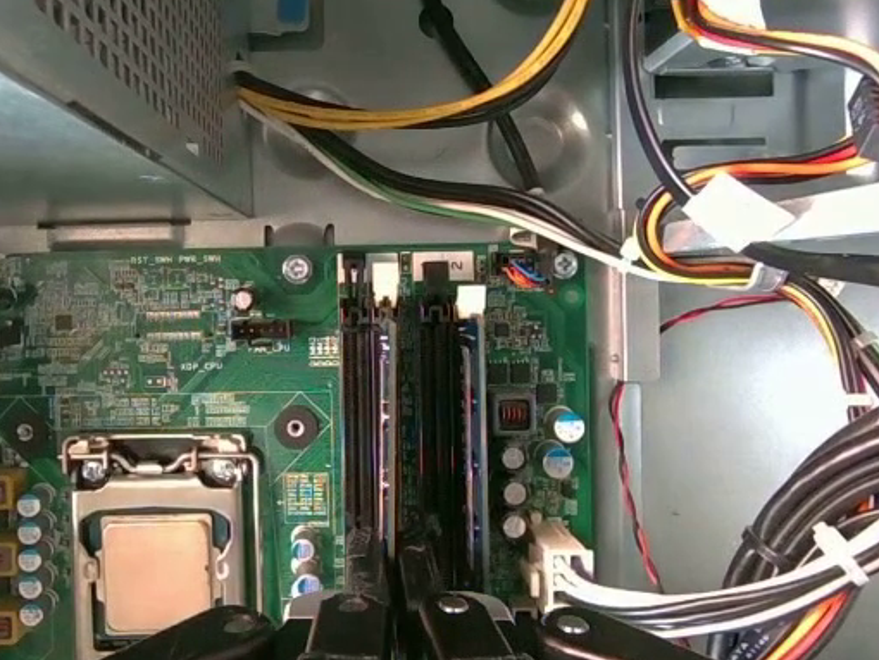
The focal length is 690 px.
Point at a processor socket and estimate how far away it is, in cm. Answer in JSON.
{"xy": [154, 564], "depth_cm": 18.2}
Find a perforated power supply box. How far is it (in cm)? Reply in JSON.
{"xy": [92, 23], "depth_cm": 7.9}
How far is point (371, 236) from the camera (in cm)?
19.3
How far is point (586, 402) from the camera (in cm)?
18.5
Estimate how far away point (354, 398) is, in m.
0.17
